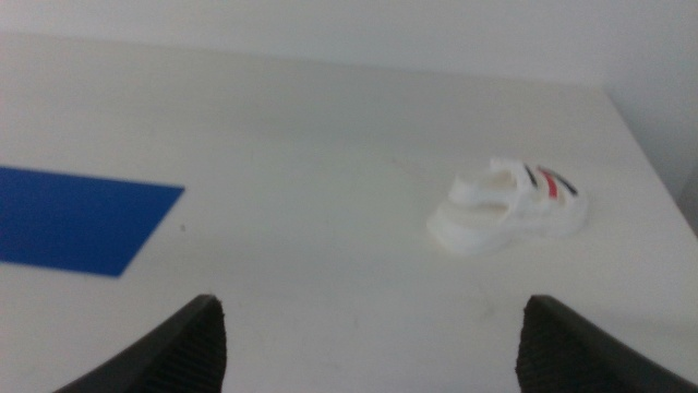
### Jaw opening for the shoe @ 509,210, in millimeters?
Approximately 62 mm.

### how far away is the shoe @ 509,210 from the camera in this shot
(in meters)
Depth: 0.337 m.

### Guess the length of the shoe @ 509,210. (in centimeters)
Looks like 11.5 cm.

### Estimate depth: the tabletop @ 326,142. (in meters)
Depth: 0.471 m.

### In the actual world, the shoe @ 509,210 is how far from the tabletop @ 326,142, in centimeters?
They're about 19.7 cm apart.

